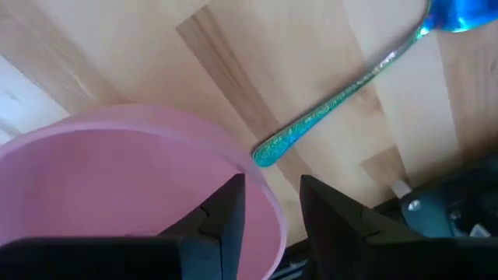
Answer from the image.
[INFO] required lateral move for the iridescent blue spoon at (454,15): right
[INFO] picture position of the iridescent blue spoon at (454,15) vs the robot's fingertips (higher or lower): higher
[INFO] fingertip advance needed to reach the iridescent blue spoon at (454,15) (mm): 62
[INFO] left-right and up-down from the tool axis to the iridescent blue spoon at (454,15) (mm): right 105, up 73
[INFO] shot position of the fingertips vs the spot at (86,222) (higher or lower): higher
